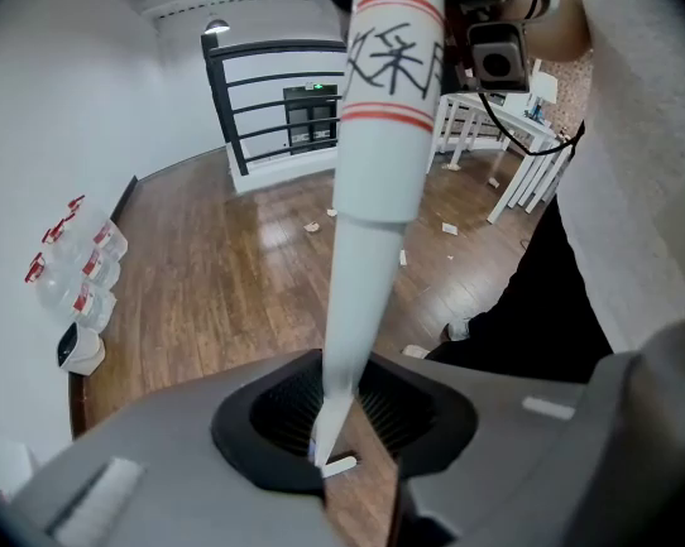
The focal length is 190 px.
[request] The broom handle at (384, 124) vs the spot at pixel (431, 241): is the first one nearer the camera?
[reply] Yep.
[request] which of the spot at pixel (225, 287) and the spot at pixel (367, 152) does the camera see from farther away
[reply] The spot at pixel (225, 287).
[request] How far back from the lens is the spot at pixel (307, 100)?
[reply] 103.3 centimeters.
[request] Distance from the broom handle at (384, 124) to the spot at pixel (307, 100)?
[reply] 155.8 centimeters.
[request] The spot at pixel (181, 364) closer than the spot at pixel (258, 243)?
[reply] Yep.
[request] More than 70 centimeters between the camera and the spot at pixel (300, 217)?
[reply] Yep.
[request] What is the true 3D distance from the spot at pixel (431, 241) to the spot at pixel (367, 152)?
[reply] 113.9 centimeters.
